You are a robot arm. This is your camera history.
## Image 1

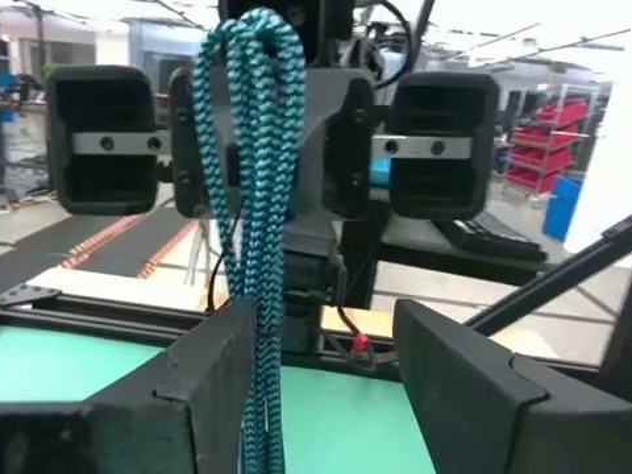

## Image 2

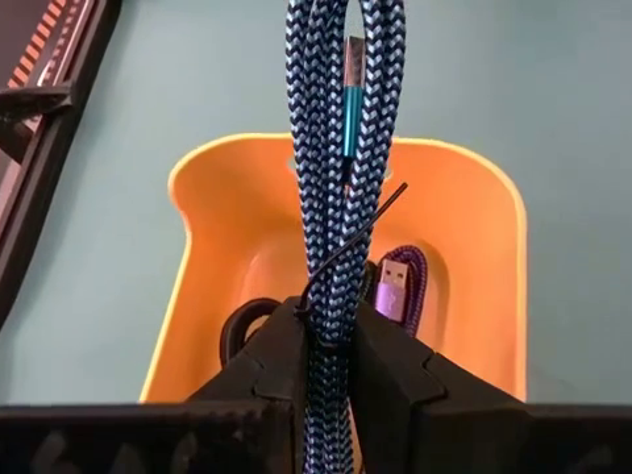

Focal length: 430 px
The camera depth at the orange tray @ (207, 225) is 208 mm.
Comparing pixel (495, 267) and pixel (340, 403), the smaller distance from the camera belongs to pixel (340, 403).
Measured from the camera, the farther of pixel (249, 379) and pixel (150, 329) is pixel (150, 329).
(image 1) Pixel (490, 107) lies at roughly 185 mm from the camera.
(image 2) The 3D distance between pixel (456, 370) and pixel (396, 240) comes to 158 mm.
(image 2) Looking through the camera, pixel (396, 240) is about 225 mm away.
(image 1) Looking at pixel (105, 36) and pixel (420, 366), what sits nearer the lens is pixel (420, 366).
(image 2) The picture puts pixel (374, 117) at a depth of 80 mm.
